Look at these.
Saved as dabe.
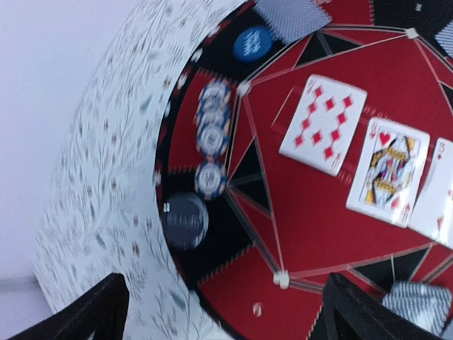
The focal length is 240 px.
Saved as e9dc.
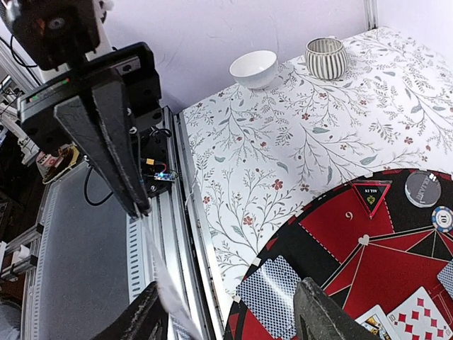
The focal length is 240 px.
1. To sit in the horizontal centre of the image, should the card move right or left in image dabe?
Left
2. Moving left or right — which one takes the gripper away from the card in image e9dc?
Left
